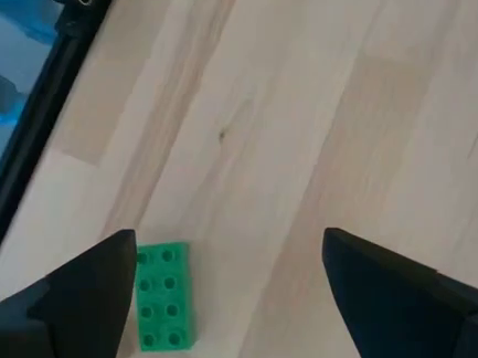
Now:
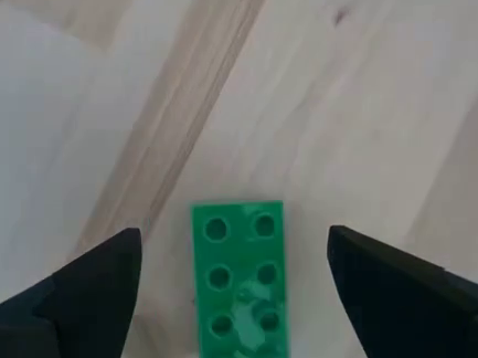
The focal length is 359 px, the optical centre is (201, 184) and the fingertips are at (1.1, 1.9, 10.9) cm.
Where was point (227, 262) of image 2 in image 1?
[149, 276]
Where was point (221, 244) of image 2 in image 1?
[144, 266]
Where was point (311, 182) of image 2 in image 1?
[211, 230]
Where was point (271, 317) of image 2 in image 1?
[172, 308]
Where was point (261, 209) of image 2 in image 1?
[166, 247]
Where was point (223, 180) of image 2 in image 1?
[159, 231]
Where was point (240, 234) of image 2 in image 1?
[153, 261]
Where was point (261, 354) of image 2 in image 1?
[167, 329]
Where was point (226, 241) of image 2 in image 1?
[146, 264]
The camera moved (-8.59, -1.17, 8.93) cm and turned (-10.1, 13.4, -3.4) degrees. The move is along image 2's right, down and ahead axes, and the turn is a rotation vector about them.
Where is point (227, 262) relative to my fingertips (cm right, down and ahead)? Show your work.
Same point in image 1: (149, 276)
Lens distortion: small
Without the rotation = (149, 276) rotated by (10.1, -13.4, 3.4) degrees = (58, 208)
Disparity in x = 58 - 227 = -169 px
Pixels from centre = 58 - 201 = -143 px
Depth = (focal length * move right - pixels from centre * move ahead) / disparity = (359 * (-8.59) - (-143) * 8.93) / (-169) = (-3083.81 - (-1276.99)) / (-169) = -1806.82 / (-169) = 10.7 cm
Right of the camera = (x - centre x) * depth / focal length = (227 - 201) * 10.7 / 359 = 0.8 cm
Down from the camera = (y - centre y) * depth / focal length = (262 - 184) * 10.7 / 359 = 2.3 cm
From the fingertips = (right, down, depth) - fingertips = (0.8, 2.3, 10.7) - (1.1, 1.9, 10.9) = (-0.3, 0.4, -0.2) cm
Between the fingers? yes
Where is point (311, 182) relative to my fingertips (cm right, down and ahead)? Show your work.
Same point in image 1: (211, 230)
Lens distortion: small
Without the rotation = (211, 230) rotated by (10.1, -13.4, 3.4) degrees = (125, 164)
Disparity in x = 125 - 311 = -186 px
Pixels from centre = 125 - 201 = -76 px
Depth = (focal length * move right - pixels from centre * move ahead) / disparity = (359 * (-8.59) - (-76) * 8.93) / (-186) = (-3083.81 - (-678.68)) / (-186) = -2405.13 / (-186) = 12.9 cm
Right of the camera = (x - centre x) * depth / focal length = (311 - 201) * 12.9 / 359 = 4.0 cm
Down from the camera = (y - centre y) * depth / focal length = (182 - 184) * 12.9 / 359 = -0.1 cm
From the fingertips = (right, down, depth) - fingertips = (4.0, -0.1, 12.9) - (1.1, 1.9, 10.9) = (2.9, -2.0, 2.0) cm
Between the fingers? no
